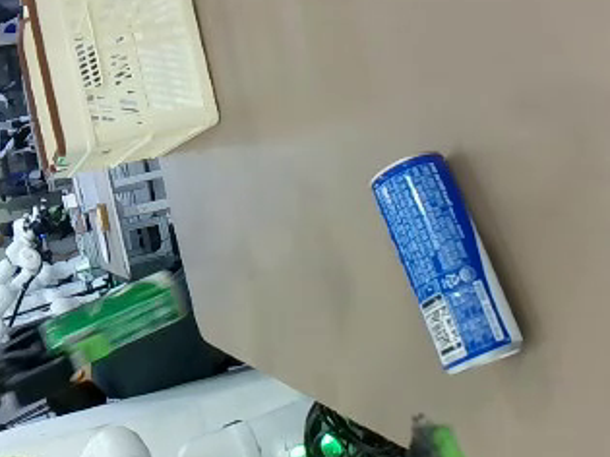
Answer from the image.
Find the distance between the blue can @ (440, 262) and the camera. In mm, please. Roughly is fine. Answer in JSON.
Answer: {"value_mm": 415}
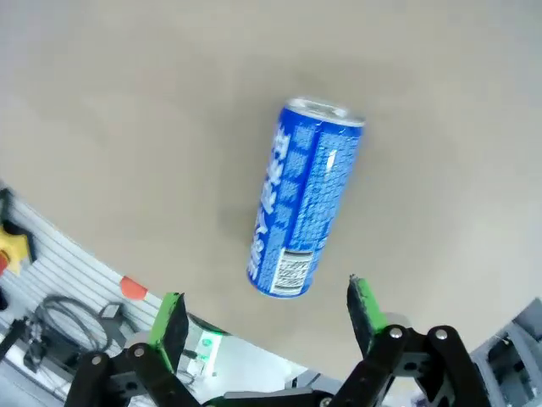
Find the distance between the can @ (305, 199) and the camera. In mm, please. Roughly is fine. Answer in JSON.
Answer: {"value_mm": 179}
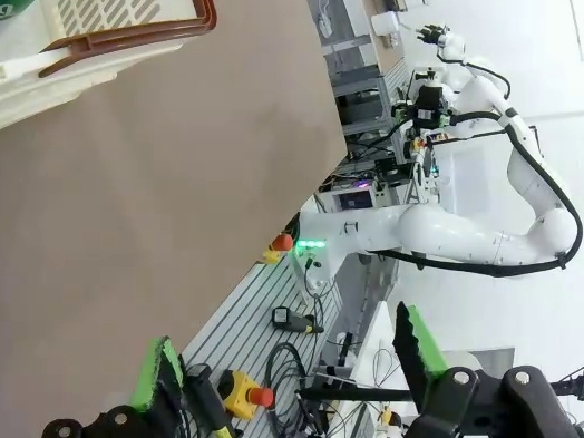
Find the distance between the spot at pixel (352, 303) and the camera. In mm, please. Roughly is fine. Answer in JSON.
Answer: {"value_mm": 3436}
